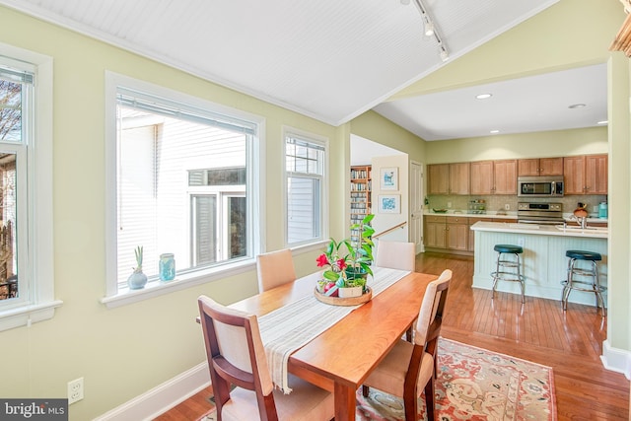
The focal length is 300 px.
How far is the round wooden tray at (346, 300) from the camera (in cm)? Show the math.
Edges: (315, 297), (372, 296)
Real size ~ 33.9 cm
Size in the image = sqrt((372 - 315)**2 + (297 - 296)**2) = 57 px
Distance from the camera = focal length * real size / size in the image = 300 * 33.9 / 57 = 178.4 cm
